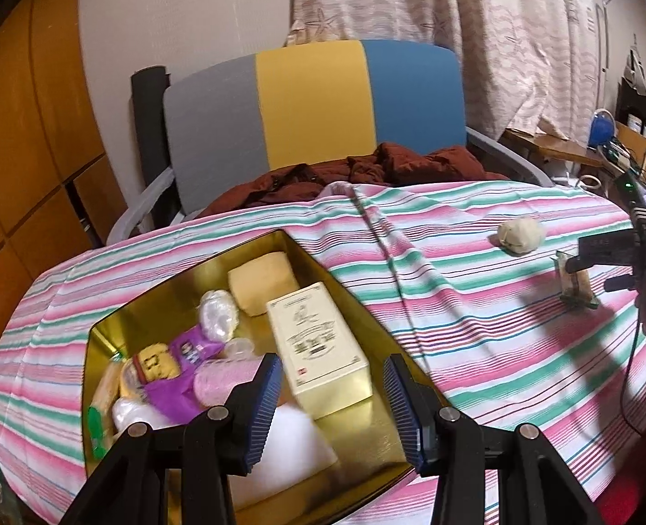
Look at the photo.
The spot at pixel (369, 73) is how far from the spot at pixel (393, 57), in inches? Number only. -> 4.8
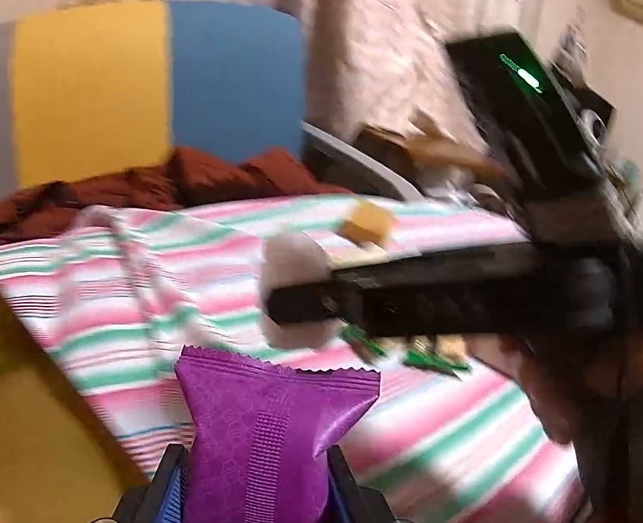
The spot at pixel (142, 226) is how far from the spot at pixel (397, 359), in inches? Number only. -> 12.3
